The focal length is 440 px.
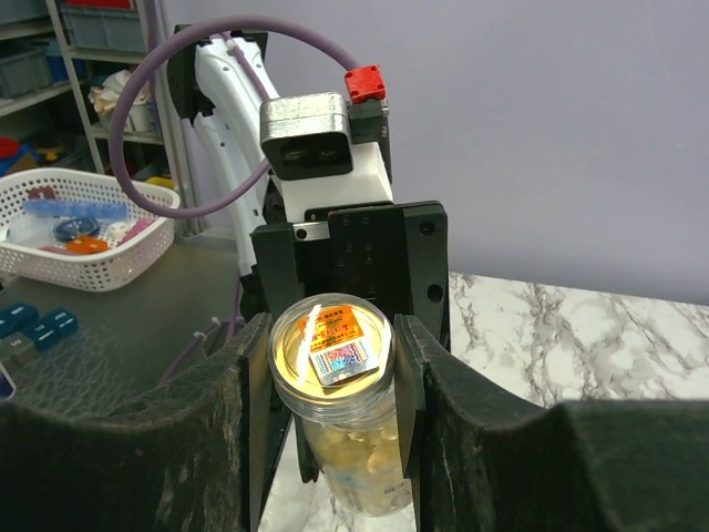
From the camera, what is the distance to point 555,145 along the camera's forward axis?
0.673 meters

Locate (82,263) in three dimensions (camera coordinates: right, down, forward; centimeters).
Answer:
(-40.2, -0.7, 63.4)

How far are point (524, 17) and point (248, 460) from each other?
0.665 metres

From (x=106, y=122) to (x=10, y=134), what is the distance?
0.561m

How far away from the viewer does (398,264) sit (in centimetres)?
23.8

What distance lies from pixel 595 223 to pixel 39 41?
8.467 ft

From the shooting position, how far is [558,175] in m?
0.698

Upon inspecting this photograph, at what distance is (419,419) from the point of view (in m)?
0.098

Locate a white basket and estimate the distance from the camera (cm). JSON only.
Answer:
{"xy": [78, 238], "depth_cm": 75.7}

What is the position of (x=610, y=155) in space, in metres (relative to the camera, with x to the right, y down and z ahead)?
(0.394, -0.174, 0.668)

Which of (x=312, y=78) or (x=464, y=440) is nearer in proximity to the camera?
(x=464, y=440)

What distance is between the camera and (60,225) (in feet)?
2.574

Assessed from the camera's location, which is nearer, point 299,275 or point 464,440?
point 464,440

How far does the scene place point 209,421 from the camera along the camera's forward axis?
3.04 inches

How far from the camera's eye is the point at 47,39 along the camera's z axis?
2.111 metres

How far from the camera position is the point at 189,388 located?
0.084 metres

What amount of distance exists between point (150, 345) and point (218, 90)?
1.188 feet

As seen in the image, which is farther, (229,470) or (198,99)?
(198,99)
